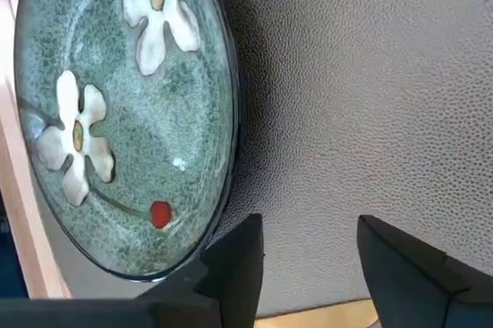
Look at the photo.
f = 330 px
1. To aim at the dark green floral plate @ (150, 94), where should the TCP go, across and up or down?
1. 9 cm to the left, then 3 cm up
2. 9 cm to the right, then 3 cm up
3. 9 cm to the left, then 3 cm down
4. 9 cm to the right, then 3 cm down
1. 9 cm to the left, then 3 cm up
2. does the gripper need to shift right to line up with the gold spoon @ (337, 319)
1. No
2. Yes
2. Yes
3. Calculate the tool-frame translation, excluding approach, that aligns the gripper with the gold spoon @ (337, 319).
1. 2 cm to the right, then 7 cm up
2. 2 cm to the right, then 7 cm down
2. 2 cm to the right, then 7 cm down
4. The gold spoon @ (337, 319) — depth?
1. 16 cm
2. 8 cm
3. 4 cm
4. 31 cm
1. 16 cm
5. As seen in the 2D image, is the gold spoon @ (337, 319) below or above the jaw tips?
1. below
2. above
1. below
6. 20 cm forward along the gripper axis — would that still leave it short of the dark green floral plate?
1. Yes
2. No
2. No
